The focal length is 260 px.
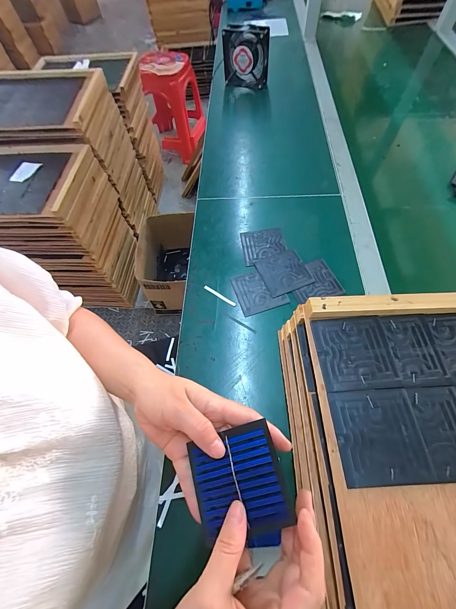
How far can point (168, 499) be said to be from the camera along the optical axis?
12.28 inches

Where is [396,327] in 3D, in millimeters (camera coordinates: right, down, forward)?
(191, 26, 293)

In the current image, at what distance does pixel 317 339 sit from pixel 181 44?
2.42 metres

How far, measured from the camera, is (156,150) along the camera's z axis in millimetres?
1370

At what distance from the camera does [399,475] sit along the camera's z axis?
0.756ft

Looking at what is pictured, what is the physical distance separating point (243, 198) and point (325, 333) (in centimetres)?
37.1

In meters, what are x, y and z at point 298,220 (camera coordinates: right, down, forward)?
(0.137, -0.164, 0.503)

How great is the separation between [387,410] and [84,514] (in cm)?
29.4

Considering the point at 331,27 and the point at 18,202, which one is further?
the point at 331,27

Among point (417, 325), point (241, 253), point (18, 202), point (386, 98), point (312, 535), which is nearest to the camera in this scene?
point (312, 535)

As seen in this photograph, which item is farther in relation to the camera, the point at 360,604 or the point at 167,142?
the point at 167,142

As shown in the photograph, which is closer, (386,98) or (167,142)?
(386,98)

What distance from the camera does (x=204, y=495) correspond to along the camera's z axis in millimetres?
226

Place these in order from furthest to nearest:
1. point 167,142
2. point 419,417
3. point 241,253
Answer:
point 167,142 > point 241,253 > point 419,417

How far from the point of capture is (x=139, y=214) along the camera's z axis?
4.054 ft

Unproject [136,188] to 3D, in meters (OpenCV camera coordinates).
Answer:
(-0.428, -0.541, 1.207)

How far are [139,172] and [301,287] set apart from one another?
114.4 cm

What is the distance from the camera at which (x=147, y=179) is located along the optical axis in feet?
4.46

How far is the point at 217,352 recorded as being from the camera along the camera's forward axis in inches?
15.59

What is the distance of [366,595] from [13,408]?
305 millimetres

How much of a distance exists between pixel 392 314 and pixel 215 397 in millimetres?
223

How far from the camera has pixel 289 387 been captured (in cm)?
33.3

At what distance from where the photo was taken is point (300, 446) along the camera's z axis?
11.46 inches
